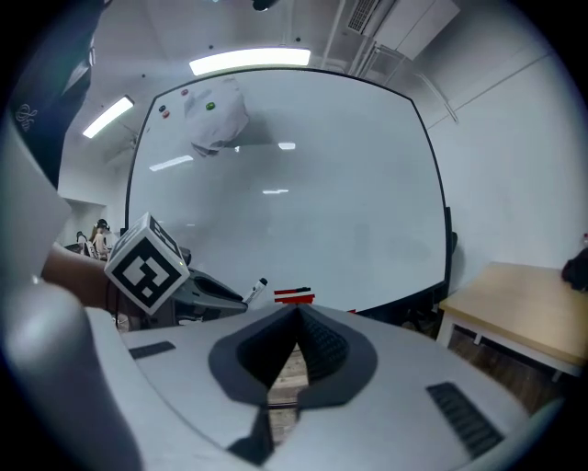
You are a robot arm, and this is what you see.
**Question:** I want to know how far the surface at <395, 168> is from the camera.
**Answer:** 0.379 meters

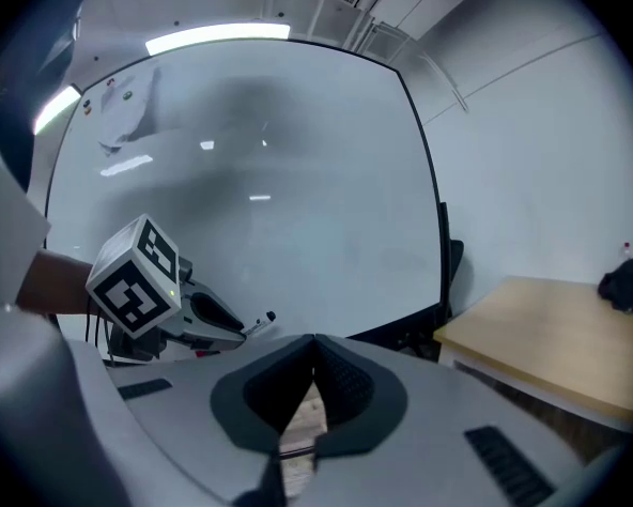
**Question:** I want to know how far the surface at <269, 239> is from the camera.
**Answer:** 0.286 meters

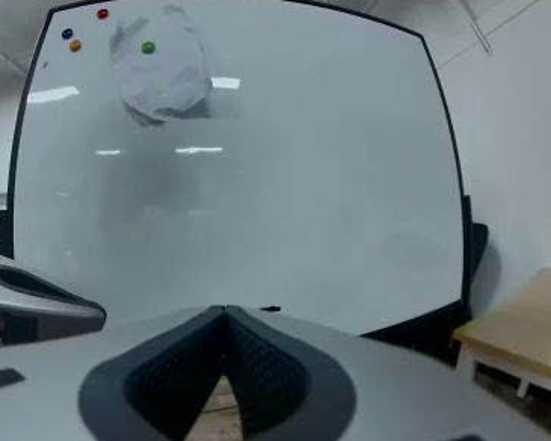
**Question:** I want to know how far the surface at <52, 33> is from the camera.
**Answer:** 0.284 meters

